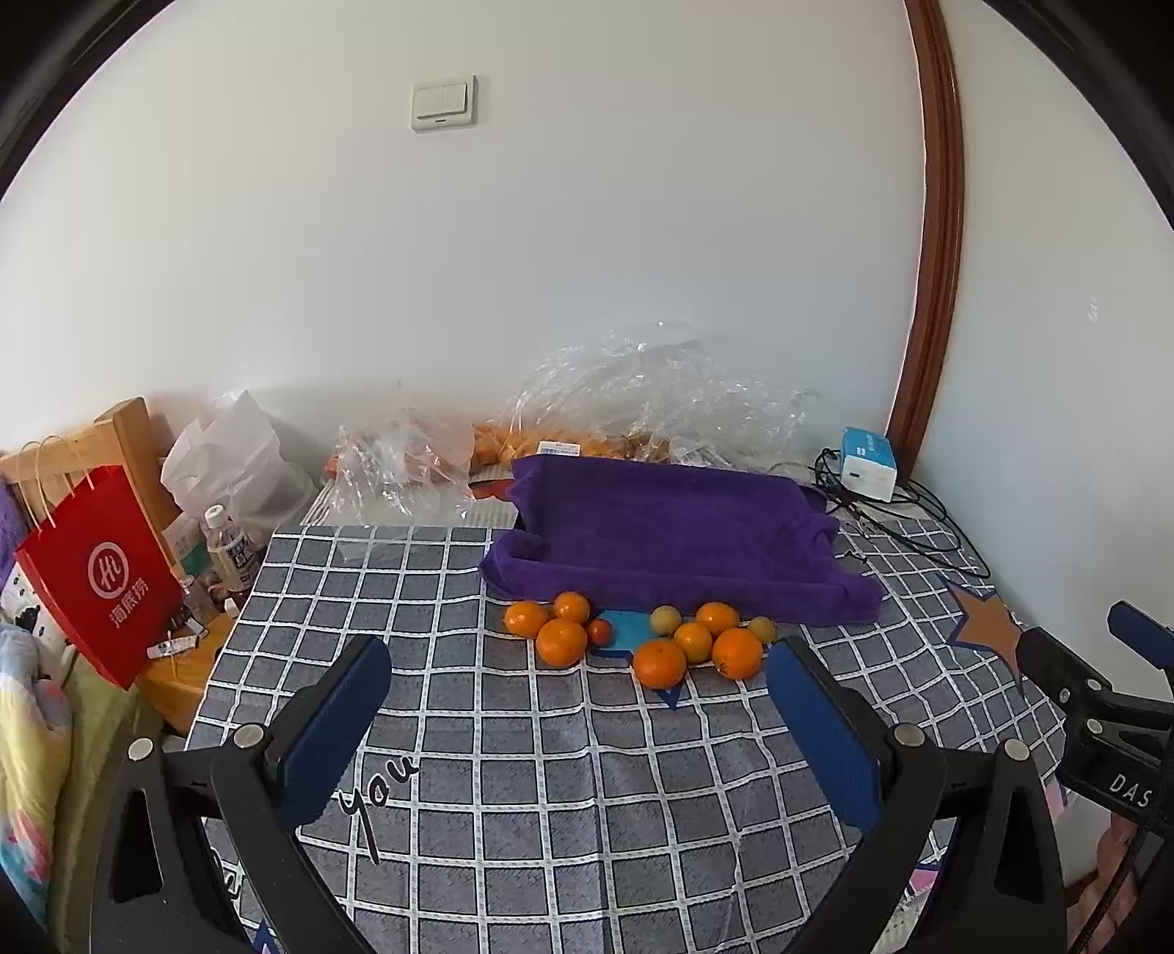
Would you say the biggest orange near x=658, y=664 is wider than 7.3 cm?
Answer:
nope
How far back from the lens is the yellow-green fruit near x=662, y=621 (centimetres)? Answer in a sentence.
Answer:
The z-distance from the camera to the yellow-green fruit near x=662, y=621 is 36.8 cm.
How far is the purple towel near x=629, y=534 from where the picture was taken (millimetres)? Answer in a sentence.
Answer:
The purple towel near x=629, y=534 is at a depth of 485 mm.
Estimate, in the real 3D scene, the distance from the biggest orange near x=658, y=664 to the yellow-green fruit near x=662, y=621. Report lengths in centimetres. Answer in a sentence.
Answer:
A string stretched from the biggest orange near x=658, y=664 to the yellow-green fruit near x=662, y=621 would measure 5.2 cm.
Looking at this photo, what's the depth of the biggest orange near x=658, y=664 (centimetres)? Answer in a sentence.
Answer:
The biggest orange near x=658, y=664 has a depth from the camera of 32.2 cm.
